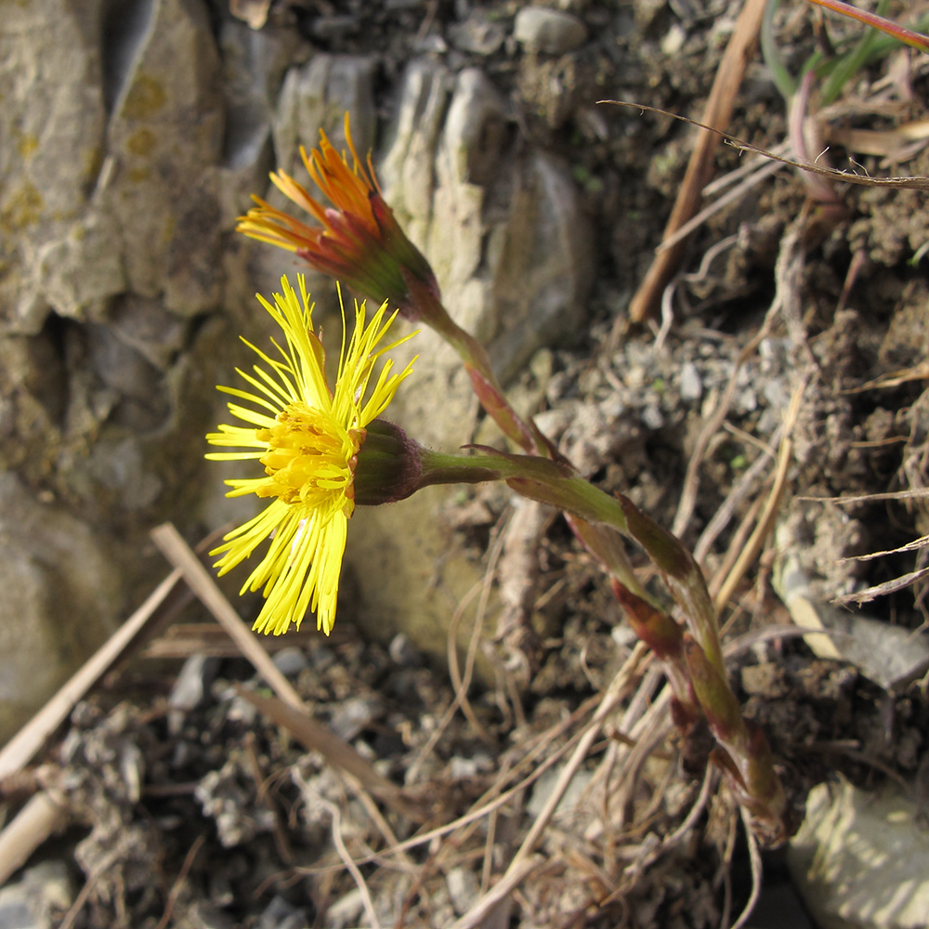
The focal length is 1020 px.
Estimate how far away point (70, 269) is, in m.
0.12
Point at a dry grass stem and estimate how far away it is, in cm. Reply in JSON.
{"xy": [768, 506], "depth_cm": 9.8}
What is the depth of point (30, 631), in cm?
12.4
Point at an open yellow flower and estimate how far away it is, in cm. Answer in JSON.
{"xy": [304, 456], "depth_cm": 7.7}
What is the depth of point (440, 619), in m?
0.12
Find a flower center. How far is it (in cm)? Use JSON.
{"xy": [309, 459], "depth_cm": 7.6}
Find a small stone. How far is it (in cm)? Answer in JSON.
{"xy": [548, 31], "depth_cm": 11.4}
